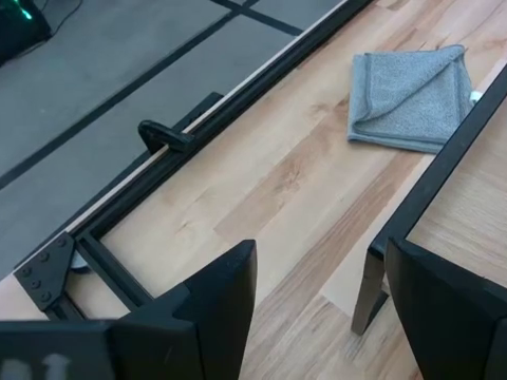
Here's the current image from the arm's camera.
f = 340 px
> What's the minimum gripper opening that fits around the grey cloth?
About 14.6 cm
